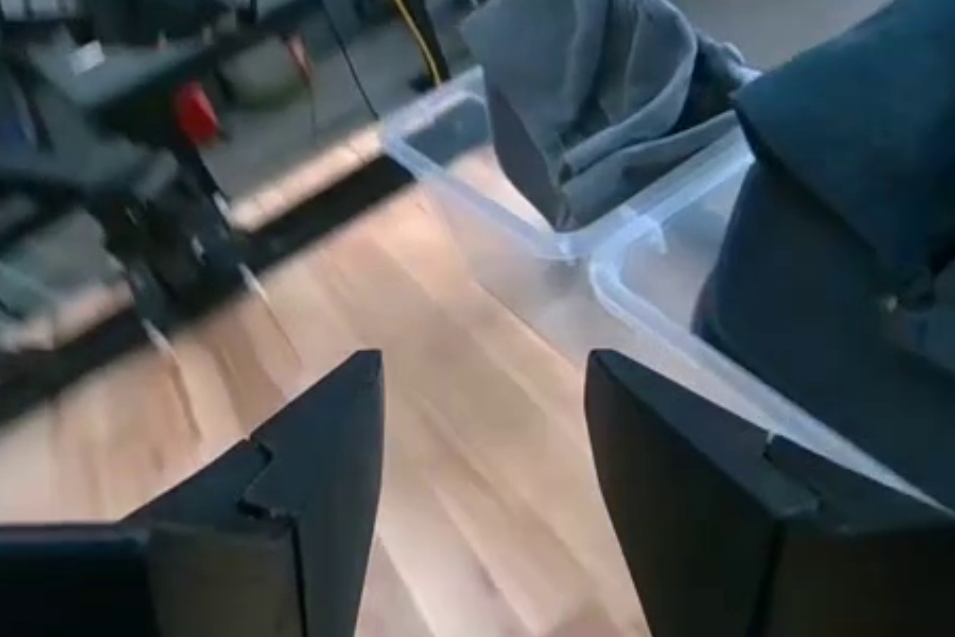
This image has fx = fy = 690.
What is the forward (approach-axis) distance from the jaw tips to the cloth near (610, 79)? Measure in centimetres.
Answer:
38.1 centimetres.
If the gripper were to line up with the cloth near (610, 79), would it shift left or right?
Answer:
Right.
